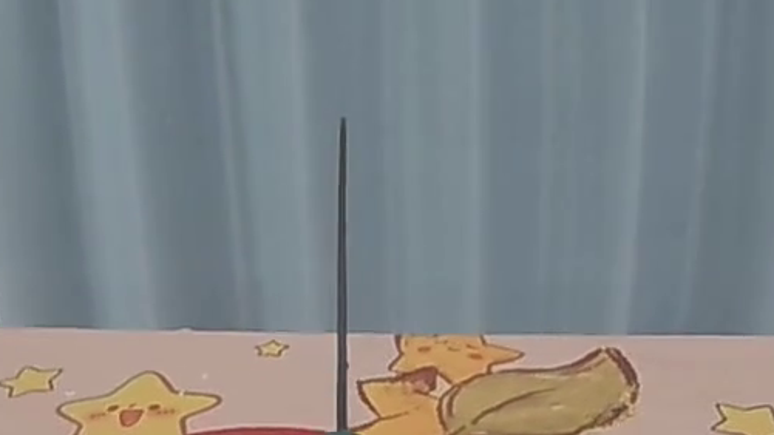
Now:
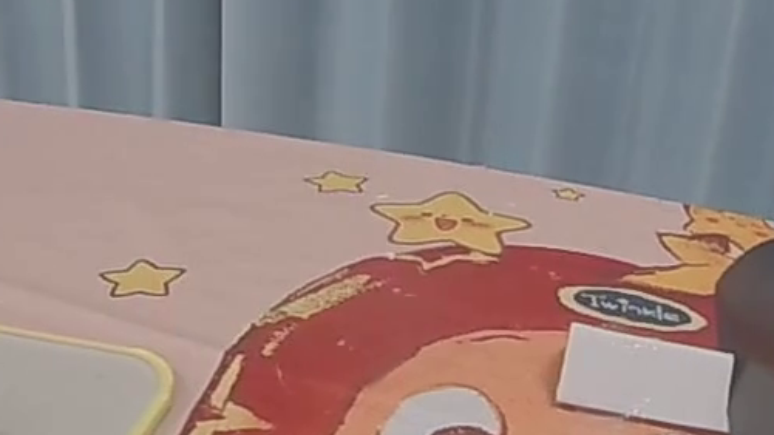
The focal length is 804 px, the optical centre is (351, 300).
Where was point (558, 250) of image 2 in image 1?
[244, 429]
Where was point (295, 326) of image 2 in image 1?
out of view
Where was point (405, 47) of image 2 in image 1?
[155, 175]
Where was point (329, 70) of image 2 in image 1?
[85, 208]
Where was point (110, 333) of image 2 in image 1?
out of view
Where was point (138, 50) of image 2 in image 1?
out of view
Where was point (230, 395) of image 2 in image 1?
out of view
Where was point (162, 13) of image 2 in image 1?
out of view
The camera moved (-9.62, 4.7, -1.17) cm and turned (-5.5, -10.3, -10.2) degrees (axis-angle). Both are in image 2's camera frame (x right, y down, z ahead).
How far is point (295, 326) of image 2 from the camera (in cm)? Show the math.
In image 1: out of view, so can't triangulate
Estimated depth ~ 32.7 cm
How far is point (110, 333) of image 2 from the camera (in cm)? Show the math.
In image 1: out of view, so can't triangulate
Estimated depth ~ 31.3 cm
